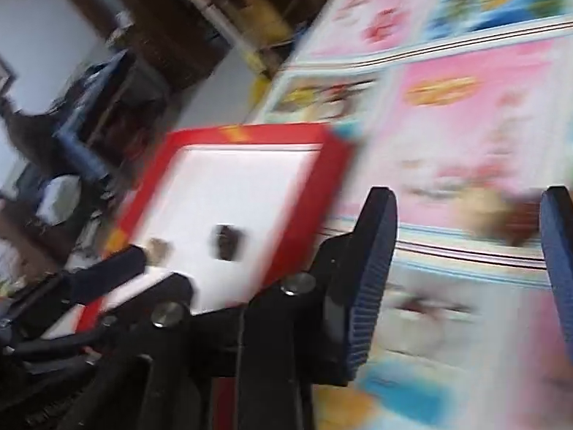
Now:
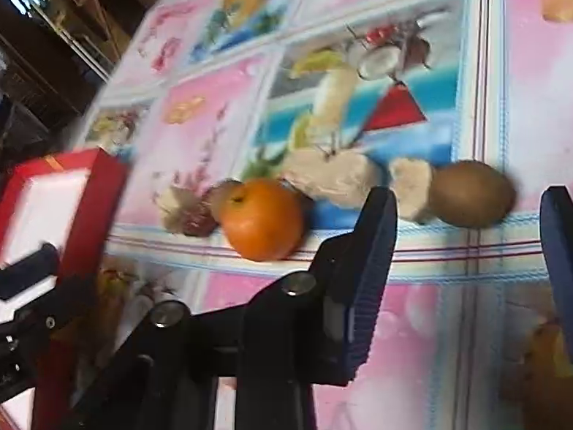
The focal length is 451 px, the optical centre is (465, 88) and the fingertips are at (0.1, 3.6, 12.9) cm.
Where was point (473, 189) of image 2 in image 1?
out of view
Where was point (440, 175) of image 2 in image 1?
out of view
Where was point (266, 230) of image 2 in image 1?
out of view
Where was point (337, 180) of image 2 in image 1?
out of view
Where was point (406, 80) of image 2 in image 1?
out of view
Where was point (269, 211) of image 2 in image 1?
out of view
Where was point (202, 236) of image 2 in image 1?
[508, 244]
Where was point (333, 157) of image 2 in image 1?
out of view
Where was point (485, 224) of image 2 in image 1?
out of view
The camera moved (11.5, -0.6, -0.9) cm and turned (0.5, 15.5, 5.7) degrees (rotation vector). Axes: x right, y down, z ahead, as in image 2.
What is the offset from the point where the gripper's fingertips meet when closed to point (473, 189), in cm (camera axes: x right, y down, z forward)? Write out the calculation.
Same point in image 1: out of view, so can't triangulate
Depth by eye ≈ 13.9 cm
Right of the camera = (x - centre x) × depth / focal length = (473 - 465) × 13.9 / 451 = 0.2 cm
Down from the camera = (y - centre y) × depth / focal length = (189 - 88) × 13.9 / 451 = 3.1 cm
Offset = (right, down, depth) - fingertips = (0.2, 3.1, 13.9) - (0.1, 3.6, 12.9) = (0.1, -0.5, 1.0) cm
Between the fingers? maybe
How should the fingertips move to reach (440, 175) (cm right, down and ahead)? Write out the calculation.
Same point in image 1: out of view, so can't triangulate
Depth by eye ≈ 14.6 cm
Right of the camera = (x - centre x) × depth / focal length = (440 - 465) × 14.6 / 451 = -0.8 cm
Down from the camera = (y - centre y) × depth / focal length = (175 - 88) × 14.6 / 451 = 2.8 cm
Offset = (right, down, depth) - fingertips = (-0.8, 2.8, 14.6) - (0.1, 3.6, 12.9) = (-0.9, -0.8, 1.7) cm
Between the fingers? no
